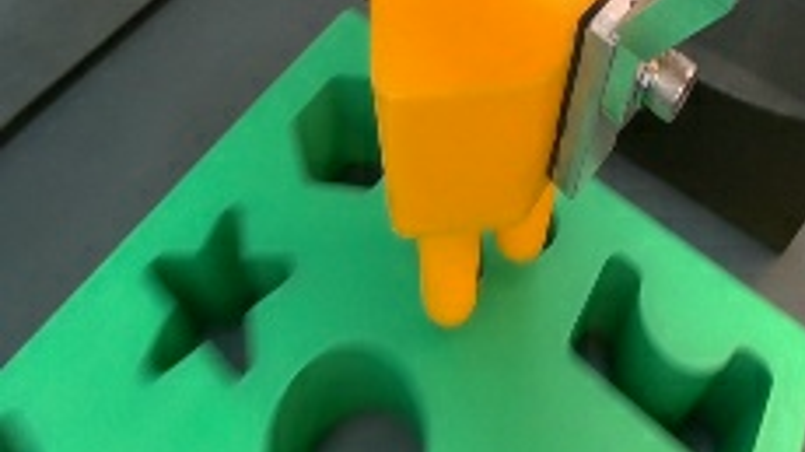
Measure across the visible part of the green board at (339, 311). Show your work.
Real size: about 26.3 cm
Opposite edges: (61, 311), (775, 311)
Size in pixels = 775 - 61 = 714 px
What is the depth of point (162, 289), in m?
0.222
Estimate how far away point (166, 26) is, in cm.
35.1
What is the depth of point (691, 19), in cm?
9.7
